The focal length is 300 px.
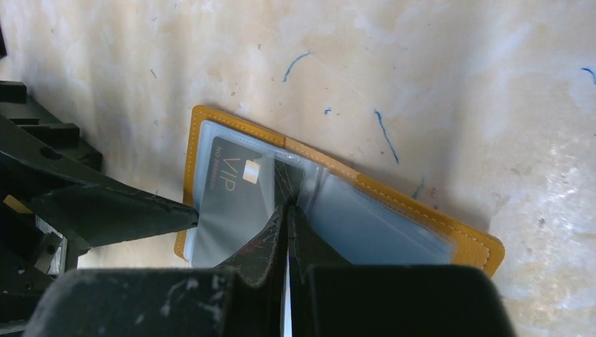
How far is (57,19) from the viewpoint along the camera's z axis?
0.238m

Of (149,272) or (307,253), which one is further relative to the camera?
(307,253)

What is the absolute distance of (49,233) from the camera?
176 millimetres

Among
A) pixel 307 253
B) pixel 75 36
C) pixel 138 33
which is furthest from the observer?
pixel 75 36

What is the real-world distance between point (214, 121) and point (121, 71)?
0.095 metres

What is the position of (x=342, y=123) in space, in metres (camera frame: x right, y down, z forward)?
(0.020, -0.021, 0.137)

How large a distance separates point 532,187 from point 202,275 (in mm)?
119

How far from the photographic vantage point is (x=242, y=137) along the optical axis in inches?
6.29

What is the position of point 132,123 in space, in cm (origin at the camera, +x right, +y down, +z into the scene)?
(-11.6, -3.3, 21.2)

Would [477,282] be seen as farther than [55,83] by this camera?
No

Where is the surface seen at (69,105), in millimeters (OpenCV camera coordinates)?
(-189, -54, 248)

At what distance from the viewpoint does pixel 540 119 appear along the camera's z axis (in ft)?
0.337

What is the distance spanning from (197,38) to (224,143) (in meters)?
0.063

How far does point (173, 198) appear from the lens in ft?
0.665

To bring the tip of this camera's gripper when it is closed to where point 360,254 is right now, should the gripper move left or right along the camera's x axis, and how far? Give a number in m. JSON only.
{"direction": "right", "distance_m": 0.031}

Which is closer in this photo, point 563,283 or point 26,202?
point 563,283

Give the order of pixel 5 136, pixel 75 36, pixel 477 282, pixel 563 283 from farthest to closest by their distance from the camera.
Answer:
1. pixel 75 36
2. pixel 5 136
3. pixel 563 283
4. pixel 477 282

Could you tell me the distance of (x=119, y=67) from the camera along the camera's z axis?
210 millimetres

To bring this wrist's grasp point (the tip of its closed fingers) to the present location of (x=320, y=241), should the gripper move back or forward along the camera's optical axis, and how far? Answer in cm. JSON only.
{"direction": "back", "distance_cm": 5.2}

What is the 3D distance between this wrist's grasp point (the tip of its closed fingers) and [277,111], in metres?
0.051

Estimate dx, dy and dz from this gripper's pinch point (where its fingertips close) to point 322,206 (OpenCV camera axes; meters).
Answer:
(0.015, -0.004, -0.008)

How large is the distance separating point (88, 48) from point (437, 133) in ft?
0.811

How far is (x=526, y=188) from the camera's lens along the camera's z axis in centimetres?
10.8

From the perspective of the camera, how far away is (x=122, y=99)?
213mm

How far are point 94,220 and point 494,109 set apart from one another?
19.9 centimetres

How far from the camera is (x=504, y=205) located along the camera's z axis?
0.112 meters

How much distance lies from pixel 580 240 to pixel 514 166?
32 millimetres
